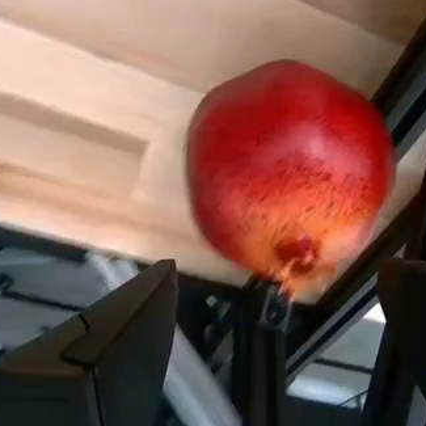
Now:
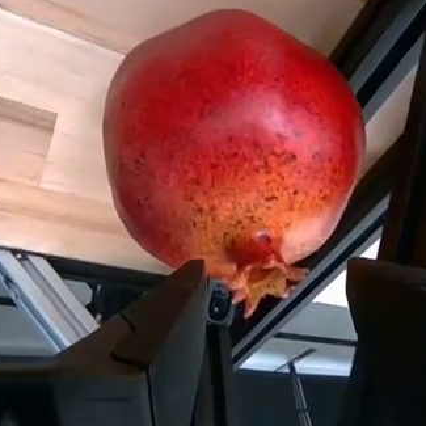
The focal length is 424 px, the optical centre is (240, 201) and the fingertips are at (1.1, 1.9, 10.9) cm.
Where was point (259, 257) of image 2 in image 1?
[301, 255]
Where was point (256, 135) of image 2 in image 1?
[299, 159]
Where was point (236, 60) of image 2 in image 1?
[289, 100]
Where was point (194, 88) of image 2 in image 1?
[256, 121]
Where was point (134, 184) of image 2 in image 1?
[206, 194]
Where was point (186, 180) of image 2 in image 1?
[245, 192]
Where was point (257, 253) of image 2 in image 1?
[299, 252]
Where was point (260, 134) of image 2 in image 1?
[303, 158]
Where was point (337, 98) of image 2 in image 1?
[370, 131]
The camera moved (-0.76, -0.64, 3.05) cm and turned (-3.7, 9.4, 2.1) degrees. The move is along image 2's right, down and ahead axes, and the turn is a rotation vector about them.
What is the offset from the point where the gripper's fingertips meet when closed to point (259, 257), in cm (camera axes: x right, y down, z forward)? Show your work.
Match in image 1: (301, 255)
Lens distortion: small
Corrected for the turn = (301, 255) rotated by (3.7, -9.4, -2.1) degrees = (232, 226)
Disparity in y = 226 - 257 = -31 px
Pixels from centre = 226 - 201 = 25 px
Depth = (focal length · move down - pixels from centre · move ahead) / disparity = (424 · (-0.64) - 25 · 3.05) / (-31) = (-271.36 - 76.25) / (-31) = -347.61 / (-31) = 11.2 cm
Right of the camera = (x - centre x) · depth / focal length = (259 - 240) · 11.2 / 424 = 0.5 cm
Down from the camera = (y - centre y) · depth / focal length = (257 - 201) · 11.2 / 424 = 1.5 cm
Offset = (right, down, depth) - fingertips = (0.5, 1.5, 11.2) - (1.1, 1.9, 10.9) = (-0.6, -0.4, 0.3) cm
If I closed now, would that point be between the fingertips? yes
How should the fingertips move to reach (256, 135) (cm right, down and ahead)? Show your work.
Match in image 1: (299, 159)
Lens distortion: small
Corrected for the turn = (299, 159) rotated by (3.7, -9.4, -2.1) degrees = (227, 131)
Disparity in x = 227 - 256 = -29 px
Pixels from centre = 227 - 240 = -13 px
Depth = (focal length · move right - pixels from centre · move ahead) / disparity = (424 · (-0.76) - (-13) · 3.05) / (-29) = (-322.24 - (-39.65)) / (-29) = -282.59 / (-29) = 9.7 cm
Right of the camera = (x - centre x) · depth / focal length = (256 - 240) · 9.7 / 424 = 0.4 cm
Down from the camera = (y - centre y) · depth / focal length = (135 - 201) · 9.7 / 424 = -1.5 cm
Offset = (right, down, depth) - fingertips = (0.4, -1.5, 9.7) - (1.1, 1.9, 10.9) = (-0.7, -3.4, -1.2) cm
If I closed now, would that point be between the fingertips? no
